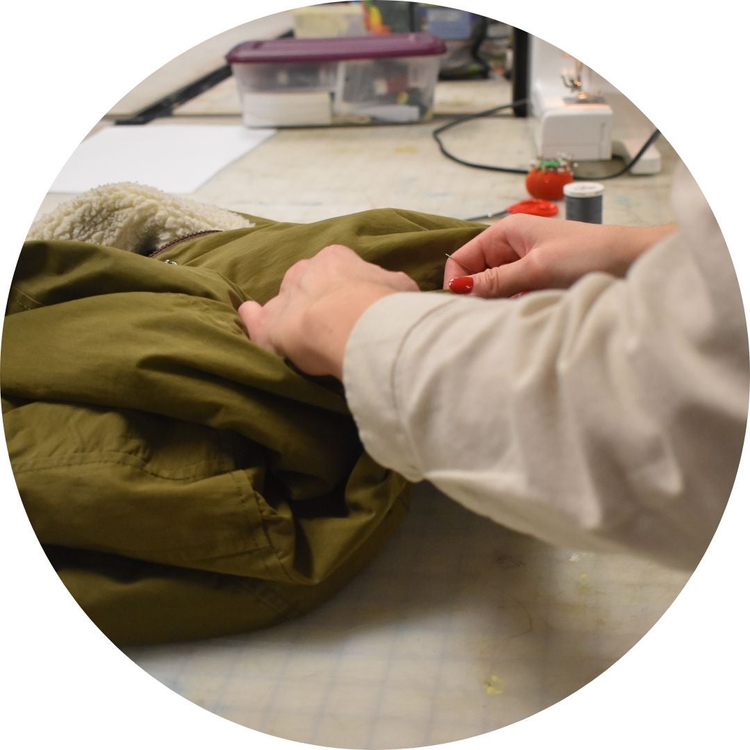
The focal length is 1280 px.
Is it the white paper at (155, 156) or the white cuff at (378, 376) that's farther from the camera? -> The white paper
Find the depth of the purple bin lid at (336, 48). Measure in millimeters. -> 1857 millimeters
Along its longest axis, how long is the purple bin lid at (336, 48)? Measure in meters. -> 0.314 meters
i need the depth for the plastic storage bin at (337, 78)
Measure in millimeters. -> 1866 millimeters
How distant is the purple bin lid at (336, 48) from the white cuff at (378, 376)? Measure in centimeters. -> 106.8 centimeters
